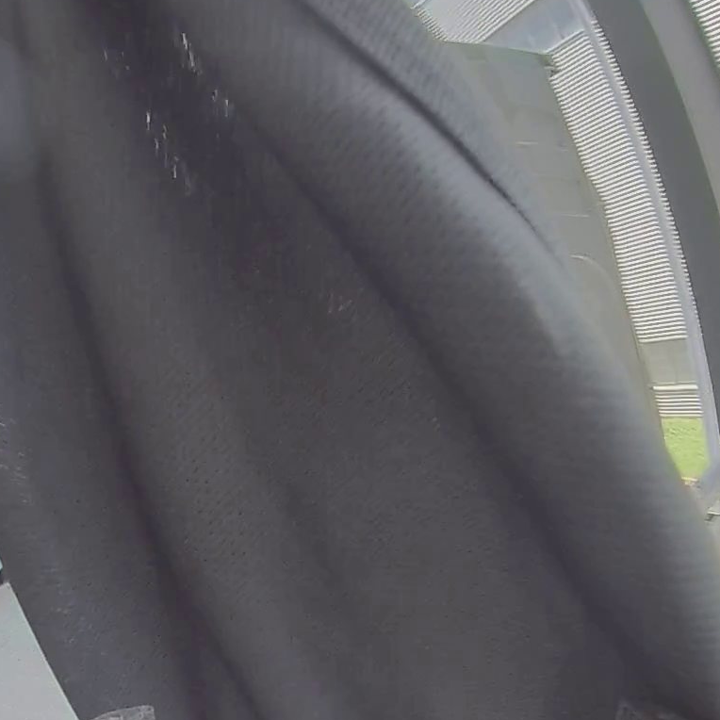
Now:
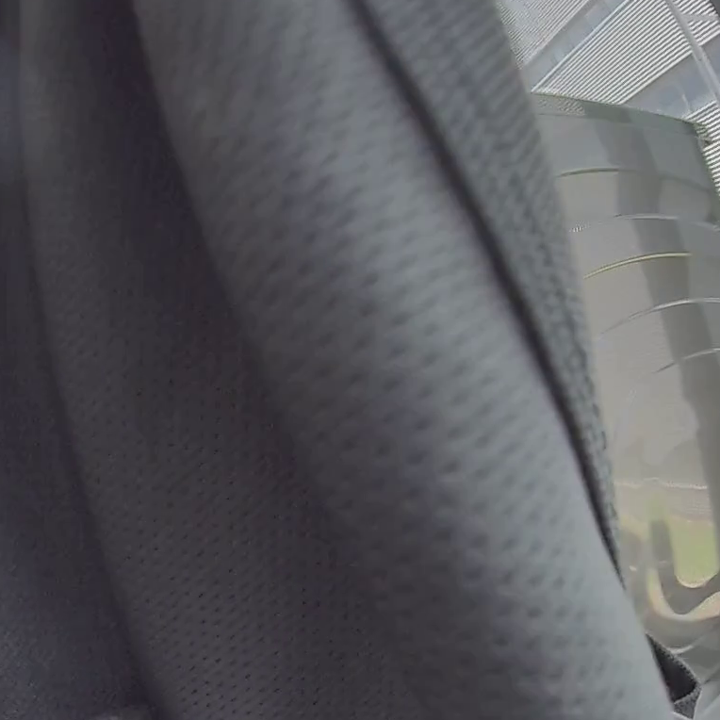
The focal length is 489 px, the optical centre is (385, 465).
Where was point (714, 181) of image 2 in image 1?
[562, 108]
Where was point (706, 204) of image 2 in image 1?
[555, 129]
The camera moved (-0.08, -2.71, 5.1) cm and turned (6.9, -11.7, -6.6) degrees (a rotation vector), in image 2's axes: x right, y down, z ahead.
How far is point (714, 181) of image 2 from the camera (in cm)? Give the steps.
Match in image 1: (562, 108)
Lens distortion: too large to triangulate
Estimated depth: about 43.1 cm
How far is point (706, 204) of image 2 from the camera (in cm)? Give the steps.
Match in image 1: (555, 129)
Lens distortion: too large to triangulate
Estimated depth: about 41.9 cm
